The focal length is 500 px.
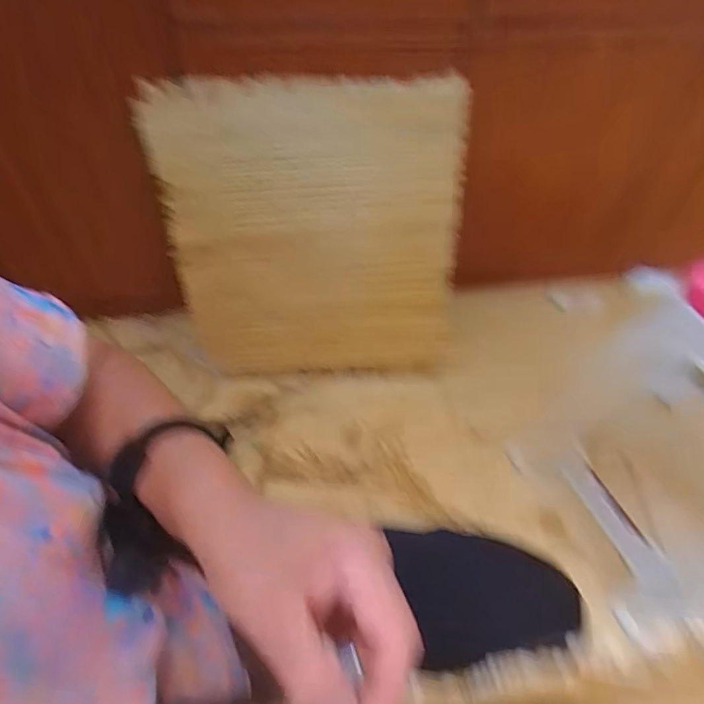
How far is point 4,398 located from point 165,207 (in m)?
0.503

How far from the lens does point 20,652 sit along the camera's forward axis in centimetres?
23.0

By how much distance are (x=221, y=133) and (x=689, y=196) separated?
851mm

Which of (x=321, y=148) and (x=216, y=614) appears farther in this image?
(x=321, y=148)

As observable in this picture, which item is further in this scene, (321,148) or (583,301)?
(583,301)

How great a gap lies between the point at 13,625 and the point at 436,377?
758mm

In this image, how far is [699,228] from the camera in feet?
3.166

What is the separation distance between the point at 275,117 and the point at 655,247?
0.824 metres

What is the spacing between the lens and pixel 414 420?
2.845 feet

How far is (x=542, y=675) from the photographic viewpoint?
0.792 ft

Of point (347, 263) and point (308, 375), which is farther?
point (308, 375)

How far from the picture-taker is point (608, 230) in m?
1.041

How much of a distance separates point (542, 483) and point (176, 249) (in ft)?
2.216

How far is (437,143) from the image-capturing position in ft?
2.279

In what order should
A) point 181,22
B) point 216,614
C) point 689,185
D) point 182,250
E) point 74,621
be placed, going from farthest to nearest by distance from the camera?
point 689,185 → point 182,250 → point 181,22 → point 216,614 → point 74,621

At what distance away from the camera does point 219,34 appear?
60.3 centimetres

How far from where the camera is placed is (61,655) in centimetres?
25.1

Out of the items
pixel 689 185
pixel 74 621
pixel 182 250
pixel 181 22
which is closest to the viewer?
pixel 74 621

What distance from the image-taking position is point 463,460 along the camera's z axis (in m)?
0.829

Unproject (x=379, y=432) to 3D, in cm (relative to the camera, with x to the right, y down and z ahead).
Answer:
(4.8, 14.1, 87.0)

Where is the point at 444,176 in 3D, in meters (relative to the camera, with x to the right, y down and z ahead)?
(0.136, -0.257, 0.725)

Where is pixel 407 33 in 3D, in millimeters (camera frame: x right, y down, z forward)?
(67, -380, 591)
